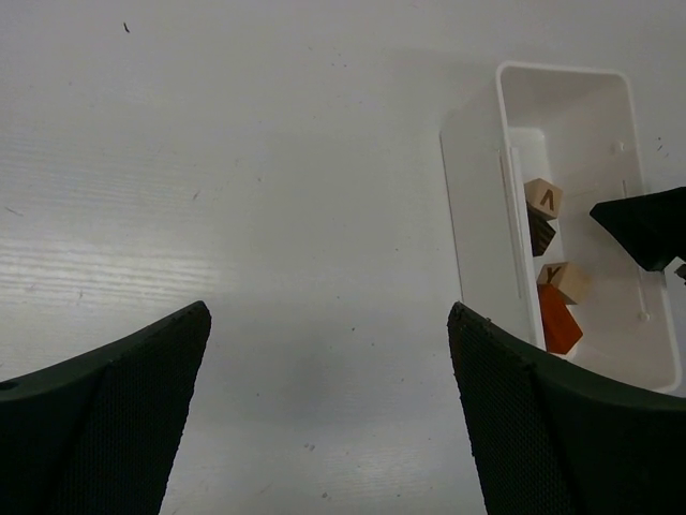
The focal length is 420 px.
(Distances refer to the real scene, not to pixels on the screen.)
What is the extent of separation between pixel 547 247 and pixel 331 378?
0.746ft

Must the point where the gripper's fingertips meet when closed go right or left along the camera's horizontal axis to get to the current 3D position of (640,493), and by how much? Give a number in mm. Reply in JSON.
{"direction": "right", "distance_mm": 46}

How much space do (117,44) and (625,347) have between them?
48.5 centimetres

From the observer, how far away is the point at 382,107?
0.376 meters

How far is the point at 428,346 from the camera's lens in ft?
1.210

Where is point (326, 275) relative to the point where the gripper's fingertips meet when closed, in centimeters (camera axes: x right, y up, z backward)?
(-0.7, 0.5, -19.5)

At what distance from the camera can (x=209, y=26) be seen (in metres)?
0.331

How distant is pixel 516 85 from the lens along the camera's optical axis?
34.0cm

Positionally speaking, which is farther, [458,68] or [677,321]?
[677,321]

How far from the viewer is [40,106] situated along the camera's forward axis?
0.287 m

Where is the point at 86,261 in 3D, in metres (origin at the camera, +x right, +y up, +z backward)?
(-0.177, 0.000, -0.288)

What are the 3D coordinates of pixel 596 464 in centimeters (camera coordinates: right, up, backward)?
(3.7, -3.0, -6.1)

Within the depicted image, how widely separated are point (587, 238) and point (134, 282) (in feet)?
1.304

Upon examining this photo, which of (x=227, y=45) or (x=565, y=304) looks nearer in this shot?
(x=227, y=45)

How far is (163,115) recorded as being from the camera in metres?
0.314

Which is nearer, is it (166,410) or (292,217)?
(166,410)

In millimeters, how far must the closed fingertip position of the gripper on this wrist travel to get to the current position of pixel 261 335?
186

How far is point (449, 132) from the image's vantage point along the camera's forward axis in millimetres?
379

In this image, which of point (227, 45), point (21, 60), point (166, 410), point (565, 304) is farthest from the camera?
point (565, 304)

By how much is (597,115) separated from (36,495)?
1.486ft

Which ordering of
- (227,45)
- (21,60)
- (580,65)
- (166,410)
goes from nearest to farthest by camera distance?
(166,410)
(21,60)
(227,45)
(580,65)

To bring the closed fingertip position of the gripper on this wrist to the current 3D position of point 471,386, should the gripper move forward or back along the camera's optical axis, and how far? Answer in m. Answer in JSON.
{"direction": "back", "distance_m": 0.029}

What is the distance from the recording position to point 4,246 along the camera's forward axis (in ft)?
0.897

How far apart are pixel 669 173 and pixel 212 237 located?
1.715 feet

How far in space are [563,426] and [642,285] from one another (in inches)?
14.03

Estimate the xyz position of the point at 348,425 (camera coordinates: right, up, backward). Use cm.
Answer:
(0.5, -13.2, -33.9)

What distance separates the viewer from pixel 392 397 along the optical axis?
353 millimetres
